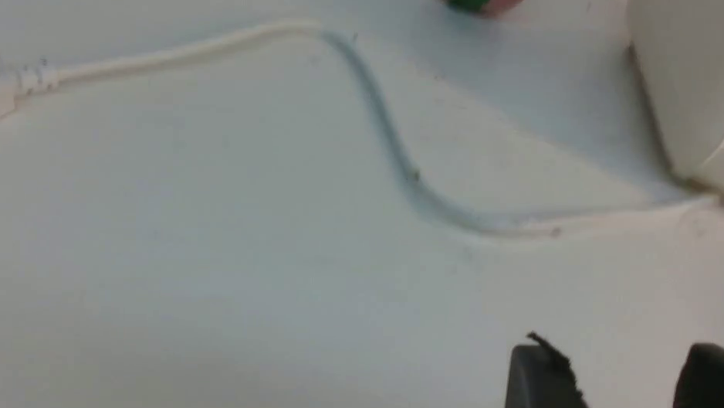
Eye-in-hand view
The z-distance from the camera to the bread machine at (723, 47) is 39.8 cm.
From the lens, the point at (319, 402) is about 24.3 cm away.
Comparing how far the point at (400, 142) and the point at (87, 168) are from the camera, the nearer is the point at (87, 168).
